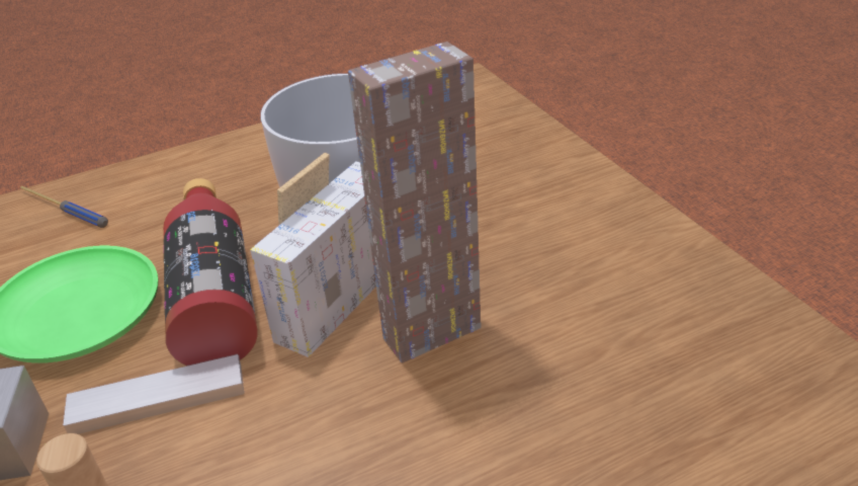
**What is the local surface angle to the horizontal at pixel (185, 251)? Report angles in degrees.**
17

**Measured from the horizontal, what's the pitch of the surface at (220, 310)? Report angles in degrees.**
90

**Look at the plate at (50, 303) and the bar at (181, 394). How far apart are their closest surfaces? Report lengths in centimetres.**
3.7

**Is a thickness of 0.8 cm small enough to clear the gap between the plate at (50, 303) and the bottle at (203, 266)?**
Yes.

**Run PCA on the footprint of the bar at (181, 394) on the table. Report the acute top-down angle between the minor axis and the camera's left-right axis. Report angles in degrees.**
77

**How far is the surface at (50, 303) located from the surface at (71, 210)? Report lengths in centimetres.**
13.7

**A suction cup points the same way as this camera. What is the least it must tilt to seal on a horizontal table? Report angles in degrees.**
53

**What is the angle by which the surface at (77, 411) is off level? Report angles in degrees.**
0

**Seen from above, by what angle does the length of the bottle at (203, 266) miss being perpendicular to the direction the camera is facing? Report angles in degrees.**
74

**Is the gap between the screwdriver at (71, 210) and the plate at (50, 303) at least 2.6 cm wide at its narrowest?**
Yes.

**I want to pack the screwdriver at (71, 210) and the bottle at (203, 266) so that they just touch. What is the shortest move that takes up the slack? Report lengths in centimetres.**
8.7

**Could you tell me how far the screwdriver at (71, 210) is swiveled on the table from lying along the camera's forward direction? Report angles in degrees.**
54

